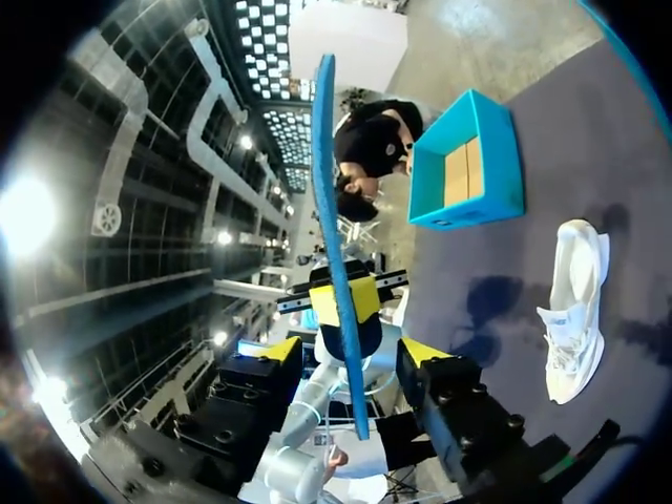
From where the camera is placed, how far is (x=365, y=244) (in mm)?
4787

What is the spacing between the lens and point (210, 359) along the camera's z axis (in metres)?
5.44

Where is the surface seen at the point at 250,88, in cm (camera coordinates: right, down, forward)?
(-320.0, -540.4, 495.5)

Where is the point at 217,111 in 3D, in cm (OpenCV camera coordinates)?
(-370.6, -408.3, 431.9)

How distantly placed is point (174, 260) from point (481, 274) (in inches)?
237.45

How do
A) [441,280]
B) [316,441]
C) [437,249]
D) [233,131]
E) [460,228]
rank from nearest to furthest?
[460,228] < [441,280] < [437,249] < [316,441] < [233,131]

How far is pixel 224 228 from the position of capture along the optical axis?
19.989ft

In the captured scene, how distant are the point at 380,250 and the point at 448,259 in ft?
11.54

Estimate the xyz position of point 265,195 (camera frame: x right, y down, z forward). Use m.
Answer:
(-3.021, -2.201, 7.173)

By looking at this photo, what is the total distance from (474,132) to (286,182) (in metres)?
7.51

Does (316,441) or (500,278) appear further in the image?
(316,441)

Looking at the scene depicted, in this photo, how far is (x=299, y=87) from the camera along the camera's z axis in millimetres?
5148

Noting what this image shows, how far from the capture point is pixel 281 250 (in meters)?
7.45

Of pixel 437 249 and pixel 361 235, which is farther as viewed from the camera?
pixel 361 235

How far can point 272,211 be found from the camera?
7.33 m

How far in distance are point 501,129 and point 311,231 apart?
7.00 m

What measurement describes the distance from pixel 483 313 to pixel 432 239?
1.271ft

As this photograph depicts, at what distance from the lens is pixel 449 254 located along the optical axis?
0.67 meters

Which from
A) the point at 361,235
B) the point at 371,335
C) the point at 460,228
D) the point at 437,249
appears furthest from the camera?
the point at 361,235

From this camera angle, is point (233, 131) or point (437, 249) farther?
point (233, 131)

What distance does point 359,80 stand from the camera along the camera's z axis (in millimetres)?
4416

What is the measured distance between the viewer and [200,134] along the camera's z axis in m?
3.91

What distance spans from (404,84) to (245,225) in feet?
21.63
